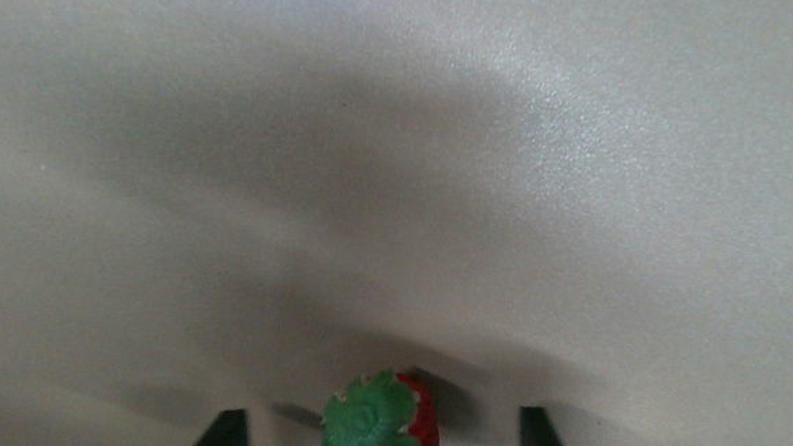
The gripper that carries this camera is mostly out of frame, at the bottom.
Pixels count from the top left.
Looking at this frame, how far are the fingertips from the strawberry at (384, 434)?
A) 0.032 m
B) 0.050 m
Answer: A)
